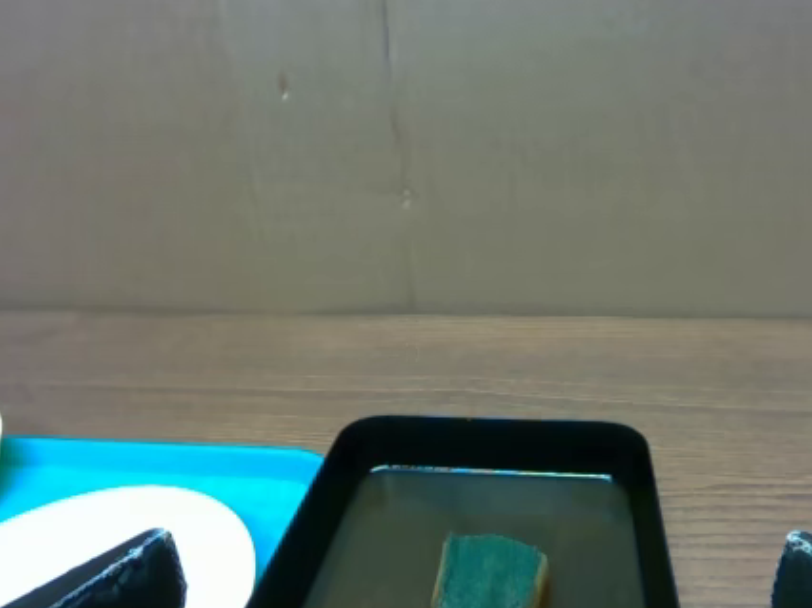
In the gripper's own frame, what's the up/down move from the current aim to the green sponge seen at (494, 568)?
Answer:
15.3 cm down
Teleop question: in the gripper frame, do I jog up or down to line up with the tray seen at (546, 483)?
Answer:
down
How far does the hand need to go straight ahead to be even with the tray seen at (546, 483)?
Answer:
24.5 cm
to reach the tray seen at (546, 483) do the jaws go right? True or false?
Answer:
true
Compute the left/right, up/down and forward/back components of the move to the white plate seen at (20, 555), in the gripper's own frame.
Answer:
25.2 cm to the left / 17.8 cm down / 18.3 cm forward
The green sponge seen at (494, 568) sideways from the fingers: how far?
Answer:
0.8 cm to the right
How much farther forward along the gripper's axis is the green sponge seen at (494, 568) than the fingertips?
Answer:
15.1 cm
